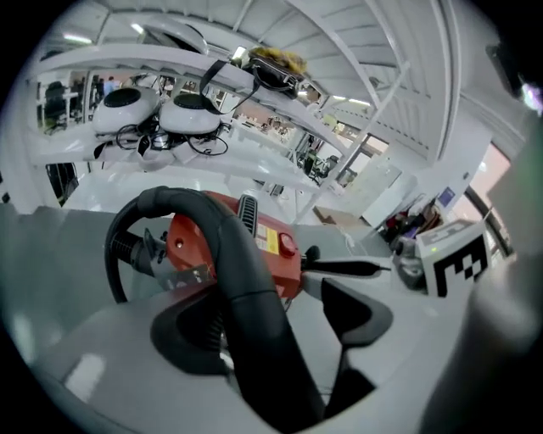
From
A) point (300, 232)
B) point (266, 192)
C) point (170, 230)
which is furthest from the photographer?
point (266, 192)

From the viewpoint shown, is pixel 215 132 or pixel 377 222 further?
pixel 377 222

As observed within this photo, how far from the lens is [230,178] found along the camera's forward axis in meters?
1.384

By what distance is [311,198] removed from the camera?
1052 millimetres

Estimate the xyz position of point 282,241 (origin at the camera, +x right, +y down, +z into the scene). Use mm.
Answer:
(18, 47, 254)

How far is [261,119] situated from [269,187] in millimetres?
3964

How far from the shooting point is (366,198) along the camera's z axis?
3.001 metres

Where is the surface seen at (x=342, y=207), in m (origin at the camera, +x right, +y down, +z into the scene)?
(1.874, -0.286, 3.282)

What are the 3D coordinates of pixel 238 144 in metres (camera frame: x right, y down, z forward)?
(-0.268, -0.557, 0.880)

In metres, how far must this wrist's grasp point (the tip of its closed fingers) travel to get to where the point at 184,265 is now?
0.130

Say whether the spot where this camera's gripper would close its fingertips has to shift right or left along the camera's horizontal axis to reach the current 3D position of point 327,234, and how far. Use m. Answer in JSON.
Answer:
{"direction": "right", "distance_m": 0.553}

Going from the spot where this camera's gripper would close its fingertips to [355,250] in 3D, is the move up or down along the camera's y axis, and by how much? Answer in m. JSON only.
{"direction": "down", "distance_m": 0.333}

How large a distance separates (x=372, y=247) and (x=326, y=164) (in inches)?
112.60

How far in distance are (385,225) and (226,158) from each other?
3.717 metres

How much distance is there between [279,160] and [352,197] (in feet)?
10.186

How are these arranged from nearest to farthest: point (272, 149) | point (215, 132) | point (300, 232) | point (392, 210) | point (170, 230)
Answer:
point (170, 230), point (215, 132), point (300, 232), point (272, 149), point (392, 210)

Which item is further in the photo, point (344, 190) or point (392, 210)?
point (344, 190)

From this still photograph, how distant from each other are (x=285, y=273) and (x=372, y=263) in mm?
135

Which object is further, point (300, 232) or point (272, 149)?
point (272, 149)

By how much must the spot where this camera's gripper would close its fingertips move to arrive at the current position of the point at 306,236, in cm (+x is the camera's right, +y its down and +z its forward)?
(27.0, 10.5, 96.0)

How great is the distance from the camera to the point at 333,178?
3.015 ft

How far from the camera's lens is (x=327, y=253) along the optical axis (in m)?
1.005

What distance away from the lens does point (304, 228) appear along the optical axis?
45.21 inches

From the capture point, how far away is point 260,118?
12.799 ft

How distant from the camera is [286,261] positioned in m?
0.230

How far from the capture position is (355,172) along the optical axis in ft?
12.192

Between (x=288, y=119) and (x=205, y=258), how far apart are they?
1271mm
